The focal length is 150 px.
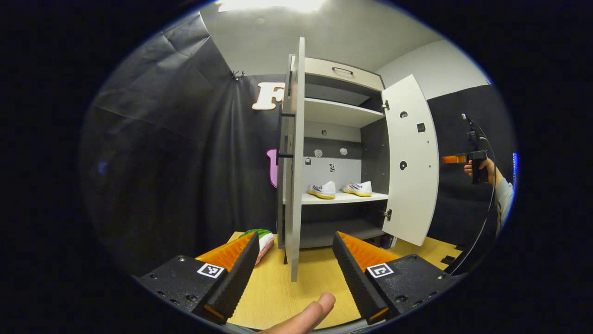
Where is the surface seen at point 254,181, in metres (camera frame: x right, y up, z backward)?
(-0.297, -0.100, -1.012)

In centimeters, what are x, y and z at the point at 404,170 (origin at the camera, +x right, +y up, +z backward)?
(45.9, -0.8, -51.0)

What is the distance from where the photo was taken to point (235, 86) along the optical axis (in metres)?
1.011

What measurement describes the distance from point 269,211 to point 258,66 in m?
1.496

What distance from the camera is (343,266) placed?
0.308 ft

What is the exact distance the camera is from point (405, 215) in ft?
1.534

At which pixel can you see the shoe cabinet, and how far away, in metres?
(343, 74), 0.585 metres

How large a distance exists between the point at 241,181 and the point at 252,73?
1141 millimetres

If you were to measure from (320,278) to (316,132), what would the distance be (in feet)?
2.800

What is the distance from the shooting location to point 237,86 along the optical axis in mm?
1017

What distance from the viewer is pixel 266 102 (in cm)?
101.3

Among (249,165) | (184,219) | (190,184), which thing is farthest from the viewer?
(249,165)

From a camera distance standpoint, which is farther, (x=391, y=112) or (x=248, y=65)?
(x=248, y=65)

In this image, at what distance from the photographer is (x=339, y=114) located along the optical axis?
72.0 cm

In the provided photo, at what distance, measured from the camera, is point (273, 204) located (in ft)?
3.366

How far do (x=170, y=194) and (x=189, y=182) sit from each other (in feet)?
0.529

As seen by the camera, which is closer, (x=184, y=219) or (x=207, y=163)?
(x=184, y=219)

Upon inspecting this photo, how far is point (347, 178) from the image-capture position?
2.956 ft
